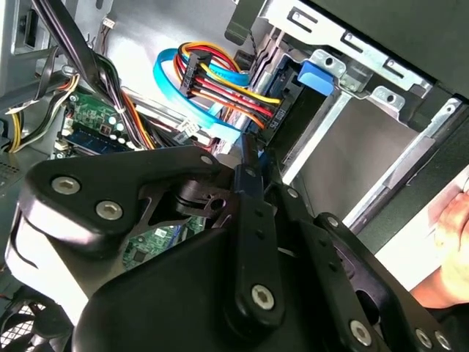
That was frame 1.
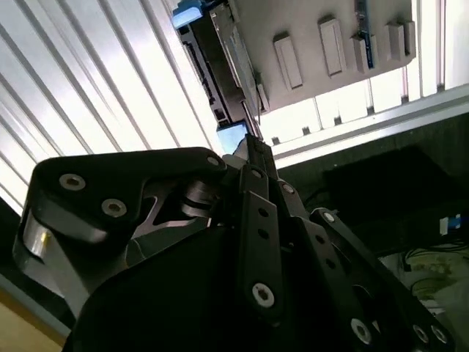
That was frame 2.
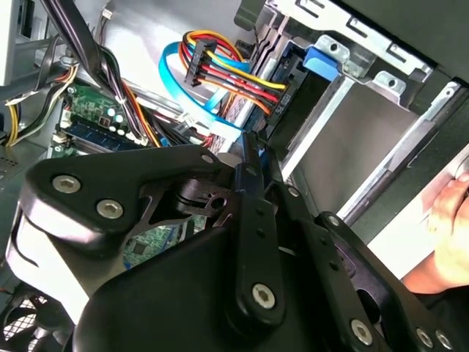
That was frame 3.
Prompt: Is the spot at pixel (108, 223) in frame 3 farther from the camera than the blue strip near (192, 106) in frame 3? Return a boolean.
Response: False

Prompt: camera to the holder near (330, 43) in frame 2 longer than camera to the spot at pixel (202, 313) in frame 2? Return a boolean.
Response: True

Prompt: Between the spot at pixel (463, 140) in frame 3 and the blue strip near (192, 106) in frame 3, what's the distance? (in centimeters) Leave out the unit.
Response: 13.7

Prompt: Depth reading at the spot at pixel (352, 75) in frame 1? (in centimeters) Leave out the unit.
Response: 14.0

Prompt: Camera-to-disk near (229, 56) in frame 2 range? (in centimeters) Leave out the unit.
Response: 17.6

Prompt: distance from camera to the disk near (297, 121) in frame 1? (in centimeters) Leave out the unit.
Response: 15.3

